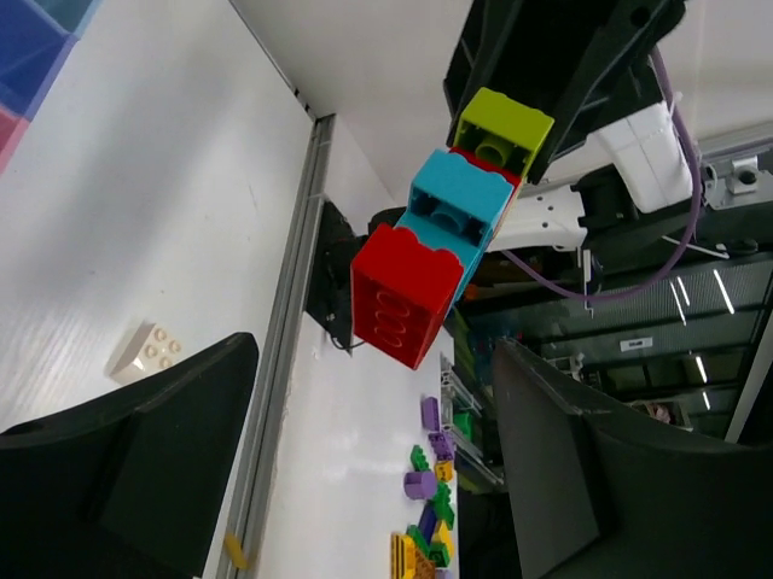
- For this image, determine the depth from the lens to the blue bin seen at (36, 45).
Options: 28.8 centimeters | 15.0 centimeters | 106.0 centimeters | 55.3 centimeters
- 28.8 centimeters
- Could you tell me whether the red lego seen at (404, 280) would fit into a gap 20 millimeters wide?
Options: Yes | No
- No
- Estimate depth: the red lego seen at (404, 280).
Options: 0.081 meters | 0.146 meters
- 0.146 meters
